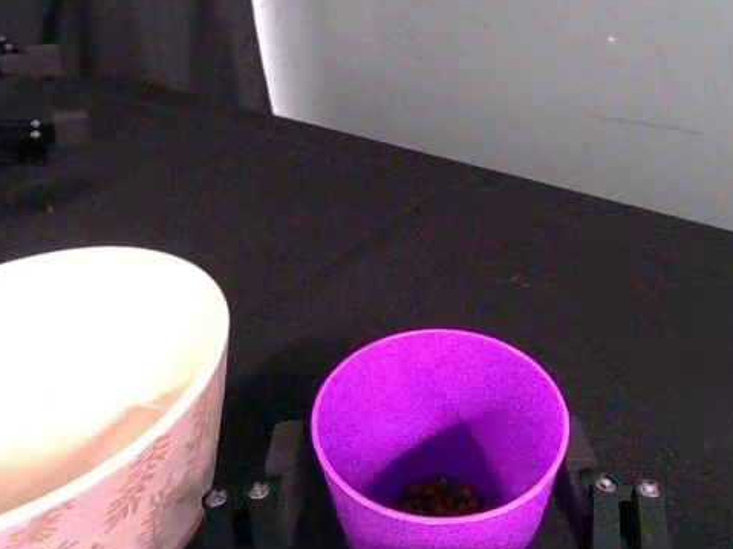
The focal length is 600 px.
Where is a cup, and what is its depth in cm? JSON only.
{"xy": [439, 438], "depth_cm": 17.0}
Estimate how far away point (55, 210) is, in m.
0.46
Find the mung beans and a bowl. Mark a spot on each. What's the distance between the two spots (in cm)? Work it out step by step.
Mung beans: at (439, 496), depth ≈ 17.0 cm
Bowl: at (63, 369), depth ≈ 25.1 cm
Difference in the image plane ≈ 15.1 cm
Depth difference = 25.1 - 17.0 = 8.1 cm
Distance = √(difference in the image plane² + depth difference²) = √(15.1² + 8.1²) = 17.1 cm
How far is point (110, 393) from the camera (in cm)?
25.7
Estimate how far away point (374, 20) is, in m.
0.86
